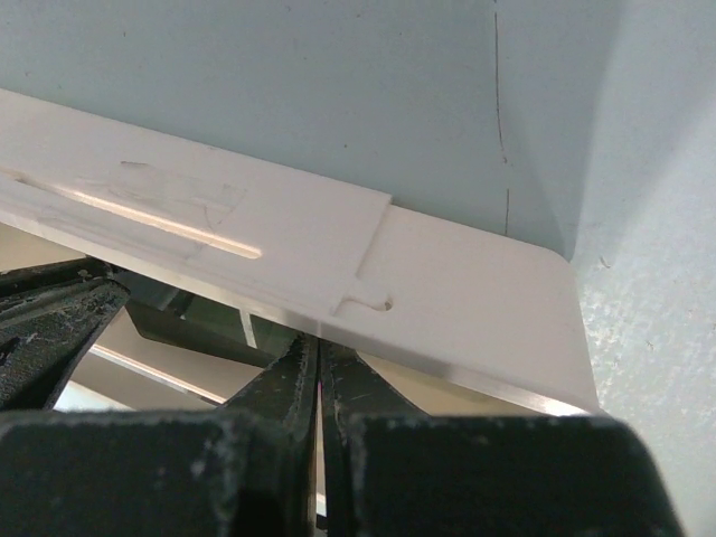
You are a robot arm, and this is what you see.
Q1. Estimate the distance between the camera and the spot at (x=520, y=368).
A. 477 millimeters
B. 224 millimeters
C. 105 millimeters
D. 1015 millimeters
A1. C.

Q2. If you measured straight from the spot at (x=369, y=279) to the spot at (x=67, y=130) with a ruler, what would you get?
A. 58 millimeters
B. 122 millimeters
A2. B.

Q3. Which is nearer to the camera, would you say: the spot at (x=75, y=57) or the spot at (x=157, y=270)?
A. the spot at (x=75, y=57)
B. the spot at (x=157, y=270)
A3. B.

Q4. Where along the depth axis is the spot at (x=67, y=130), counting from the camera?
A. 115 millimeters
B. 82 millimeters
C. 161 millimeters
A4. C.

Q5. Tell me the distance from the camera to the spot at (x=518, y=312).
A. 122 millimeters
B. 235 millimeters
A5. A.

